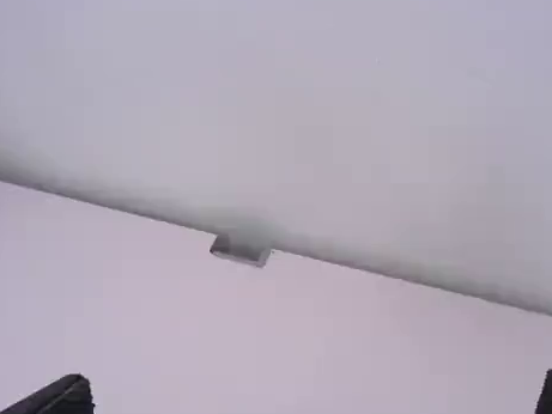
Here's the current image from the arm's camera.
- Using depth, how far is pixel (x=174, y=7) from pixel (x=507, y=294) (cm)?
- 44.9 cm
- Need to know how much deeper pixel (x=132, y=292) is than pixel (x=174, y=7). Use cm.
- 7.2 cm
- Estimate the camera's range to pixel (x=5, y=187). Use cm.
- 60.9 cm
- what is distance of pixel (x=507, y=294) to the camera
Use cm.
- 50.5 cm
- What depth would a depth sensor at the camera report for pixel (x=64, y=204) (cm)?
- 59.0 cm
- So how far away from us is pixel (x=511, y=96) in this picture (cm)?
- 36.8 cm
